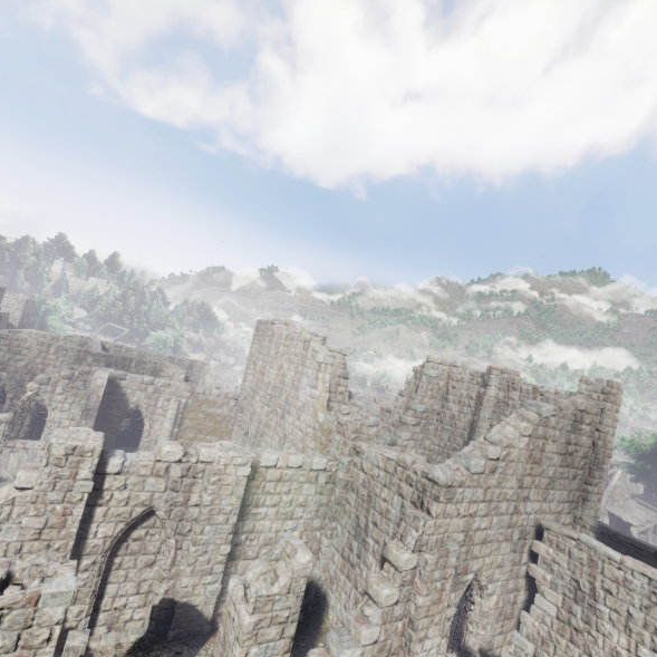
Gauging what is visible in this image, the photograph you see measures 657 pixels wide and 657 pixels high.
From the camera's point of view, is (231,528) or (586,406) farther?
(586,406)

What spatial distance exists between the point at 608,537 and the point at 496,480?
6312 millimetres

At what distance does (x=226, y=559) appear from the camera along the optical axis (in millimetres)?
12369

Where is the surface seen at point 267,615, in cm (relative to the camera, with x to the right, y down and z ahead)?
(-134, 629, 777)

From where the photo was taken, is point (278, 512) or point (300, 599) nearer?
point (300, 599)

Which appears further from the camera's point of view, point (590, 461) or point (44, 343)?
point (44, 343)

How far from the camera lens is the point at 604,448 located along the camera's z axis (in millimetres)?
15520

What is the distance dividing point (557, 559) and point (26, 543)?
1671cm

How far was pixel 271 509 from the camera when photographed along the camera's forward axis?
13.5 metres

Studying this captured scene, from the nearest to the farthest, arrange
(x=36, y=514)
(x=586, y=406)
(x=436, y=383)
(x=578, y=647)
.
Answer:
1. (x=36, y=514)
2. (x=578, y=647)
3. (x=586, y=406)
4. (x=436, y=383)

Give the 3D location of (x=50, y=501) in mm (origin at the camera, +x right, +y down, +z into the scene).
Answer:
(-7624, 4787, 9842)

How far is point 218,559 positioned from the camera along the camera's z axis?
1218 cm

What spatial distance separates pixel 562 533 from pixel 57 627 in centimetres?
1469

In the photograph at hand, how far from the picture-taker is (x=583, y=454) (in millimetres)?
15247

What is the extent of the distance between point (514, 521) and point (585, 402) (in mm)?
5920

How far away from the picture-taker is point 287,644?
8.03 meters

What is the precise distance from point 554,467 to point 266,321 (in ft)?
66.9

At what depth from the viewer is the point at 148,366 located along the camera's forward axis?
27725 millimetres

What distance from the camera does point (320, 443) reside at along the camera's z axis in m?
17.1

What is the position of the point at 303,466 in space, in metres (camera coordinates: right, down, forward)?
(-0.96, 5.53, 14.11)

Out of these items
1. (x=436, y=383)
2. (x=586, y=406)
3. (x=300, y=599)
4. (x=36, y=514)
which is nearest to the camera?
(x=300, y=599)

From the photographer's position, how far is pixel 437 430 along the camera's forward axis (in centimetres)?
2308

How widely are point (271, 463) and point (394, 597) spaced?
578cm
